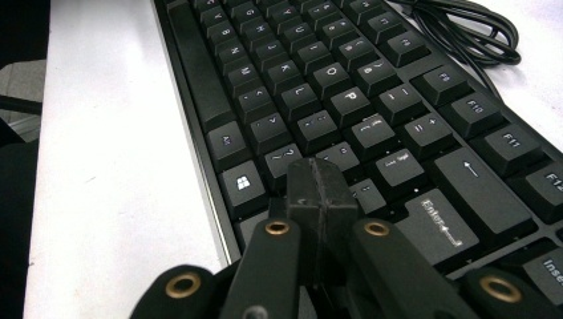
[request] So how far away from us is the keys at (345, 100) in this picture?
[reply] About 13.0 cm.
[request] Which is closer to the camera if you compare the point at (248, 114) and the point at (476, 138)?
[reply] The point at (476, 138).
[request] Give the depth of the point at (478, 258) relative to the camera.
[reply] About 9.3 cm.
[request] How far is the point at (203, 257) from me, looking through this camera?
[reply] About 12.1 cm.
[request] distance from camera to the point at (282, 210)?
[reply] About 8.0 cm.
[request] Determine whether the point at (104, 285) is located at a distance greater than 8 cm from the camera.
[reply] Yes.
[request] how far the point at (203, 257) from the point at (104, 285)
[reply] About 4.5 cm.
